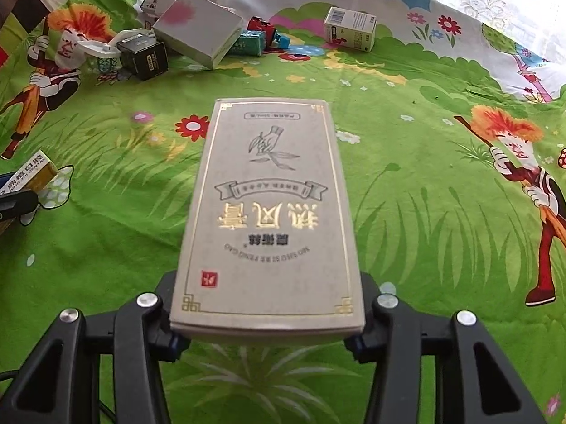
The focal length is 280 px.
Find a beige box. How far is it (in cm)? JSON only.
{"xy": [268, 271], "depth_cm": 7.4}
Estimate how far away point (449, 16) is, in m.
0.345
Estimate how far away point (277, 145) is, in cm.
10.0
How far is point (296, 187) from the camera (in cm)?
8.9
